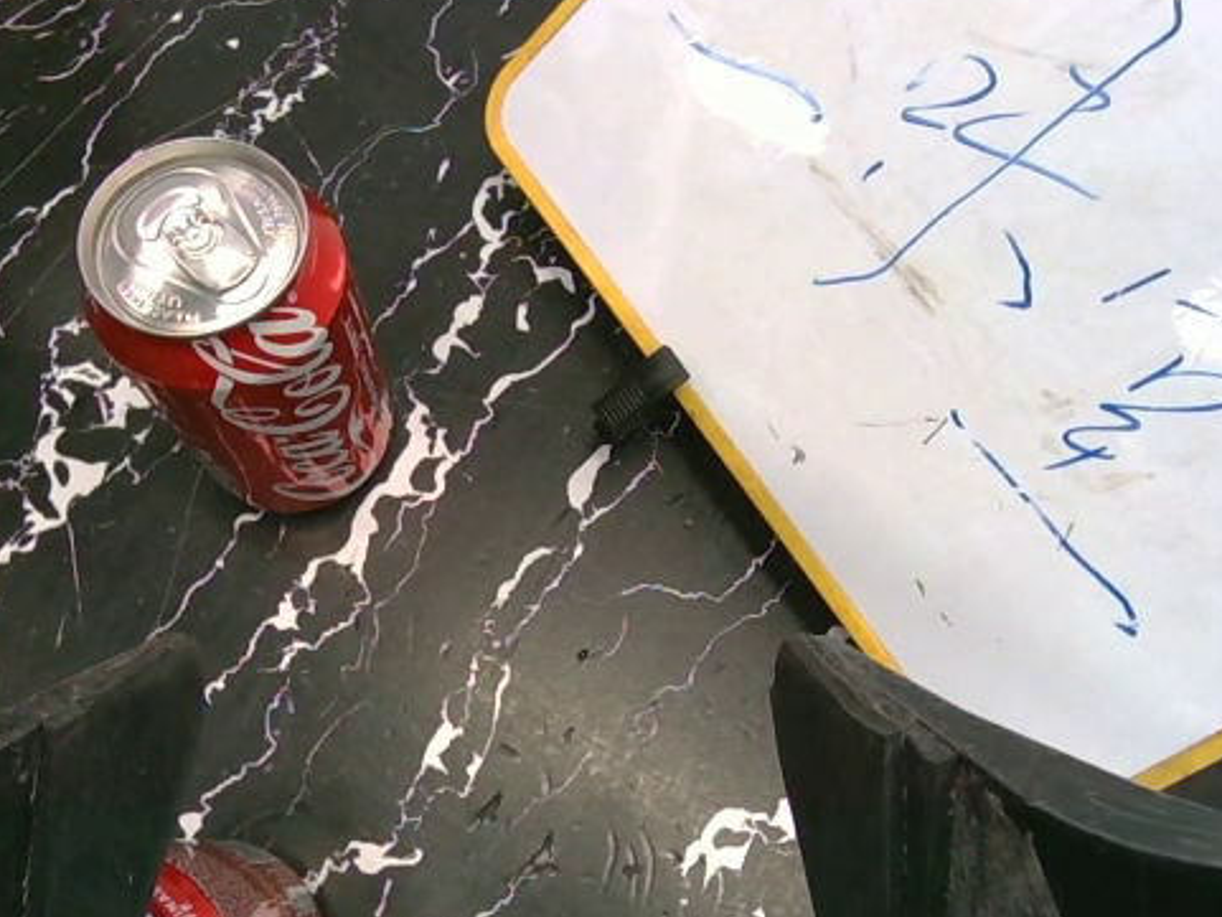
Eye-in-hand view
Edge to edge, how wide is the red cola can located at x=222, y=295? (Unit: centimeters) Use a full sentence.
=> In reality, the red cola can located at x=222, y=295 is 6.1cm wide.
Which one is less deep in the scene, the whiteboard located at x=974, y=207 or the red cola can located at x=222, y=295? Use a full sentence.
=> In this photo, of the whiteboard located at x=974, y=207 and the red cola can located at x=222, y=295, the one closer to the camera is the red cola can.
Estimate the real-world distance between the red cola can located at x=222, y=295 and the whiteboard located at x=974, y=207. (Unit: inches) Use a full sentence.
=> The real-world distance between the red cola can located at x=222, y=295 and the whiteboard located at x=974, y=207 is approximately 8.0in.
